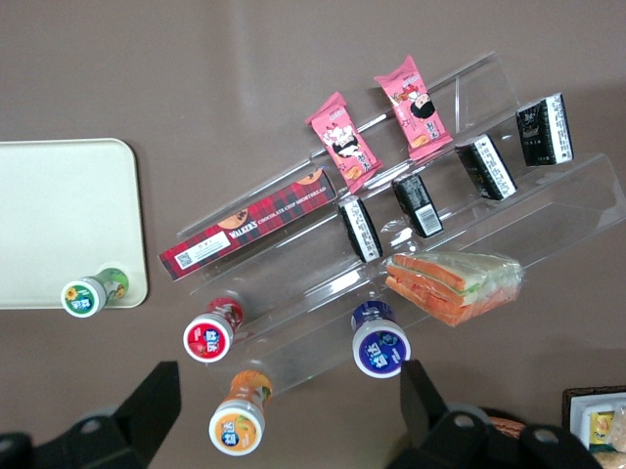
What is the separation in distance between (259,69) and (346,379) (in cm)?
50.2

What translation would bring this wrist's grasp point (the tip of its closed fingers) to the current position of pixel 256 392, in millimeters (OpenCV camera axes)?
(-59, 125, 271)

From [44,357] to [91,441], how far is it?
69.5 centimetres

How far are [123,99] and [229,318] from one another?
0.369m

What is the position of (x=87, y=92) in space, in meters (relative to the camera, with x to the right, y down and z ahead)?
(-0.346, -0.215, 0.561)

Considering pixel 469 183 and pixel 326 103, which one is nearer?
pixel 326 103

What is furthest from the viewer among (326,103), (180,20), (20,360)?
(20,360)

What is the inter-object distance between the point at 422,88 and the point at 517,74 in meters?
0.168

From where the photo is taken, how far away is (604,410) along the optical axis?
1.825 feet

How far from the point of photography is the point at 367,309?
0.419 m

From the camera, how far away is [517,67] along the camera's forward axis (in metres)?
0.533

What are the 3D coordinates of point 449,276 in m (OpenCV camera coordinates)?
(0.119, 0.037, 0.338)

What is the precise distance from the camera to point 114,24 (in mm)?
545

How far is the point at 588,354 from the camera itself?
23.34 inches

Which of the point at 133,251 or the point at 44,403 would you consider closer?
the point at 133,251

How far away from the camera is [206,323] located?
1.415 feet

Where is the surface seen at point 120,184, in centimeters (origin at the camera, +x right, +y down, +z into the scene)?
(-30.4, -7.9, 57.9)

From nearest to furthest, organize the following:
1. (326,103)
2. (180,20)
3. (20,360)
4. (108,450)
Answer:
(108,450) → (326,103) → (180,20) → (20,360)

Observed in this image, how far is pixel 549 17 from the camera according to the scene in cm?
52.1

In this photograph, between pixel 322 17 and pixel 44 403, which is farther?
pixel 44 403

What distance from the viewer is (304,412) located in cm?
63.0

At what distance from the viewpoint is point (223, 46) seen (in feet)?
1.784

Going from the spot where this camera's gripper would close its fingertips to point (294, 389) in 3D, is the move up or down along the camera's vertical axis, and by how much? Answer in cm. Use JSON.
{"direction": "down", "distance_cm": 20.4}

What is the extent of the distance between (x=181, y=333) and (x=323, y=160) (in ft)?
1.181

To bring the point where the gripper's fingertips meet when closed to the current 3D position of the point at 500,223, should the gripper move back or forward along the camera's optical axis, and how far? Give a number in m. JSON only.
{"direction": "forward", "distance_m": 0.271}

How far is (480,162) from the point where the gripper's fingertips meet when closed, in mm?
352

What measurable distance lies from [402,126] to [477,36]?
186mm
